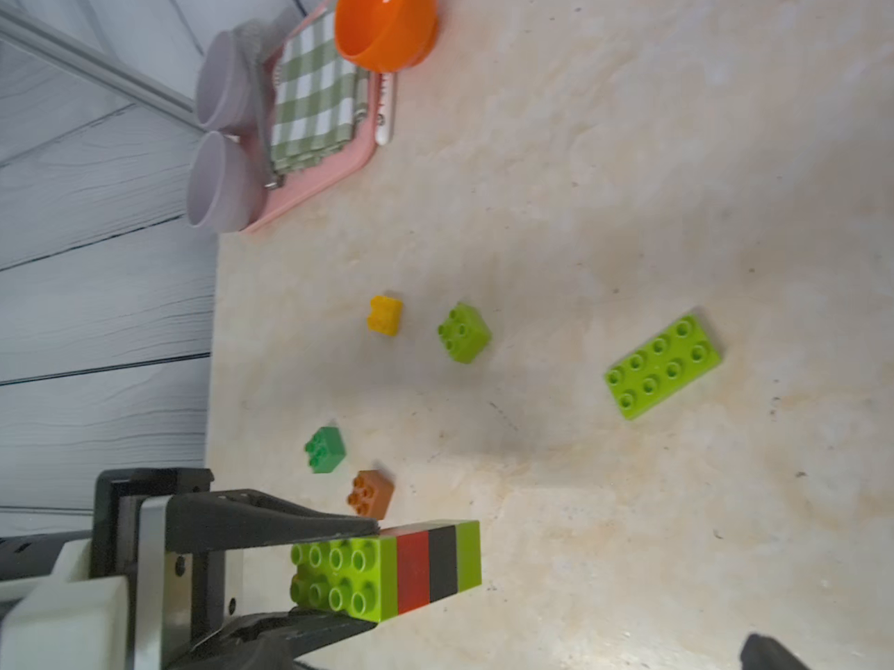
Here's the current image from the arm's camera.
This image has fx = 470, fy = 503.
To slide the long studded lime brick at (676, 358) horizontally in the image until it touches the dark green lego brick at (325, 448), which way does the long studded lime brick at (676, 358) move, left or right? Left
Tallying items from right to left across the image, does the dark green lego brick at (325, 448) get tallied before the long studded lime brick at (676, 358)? No
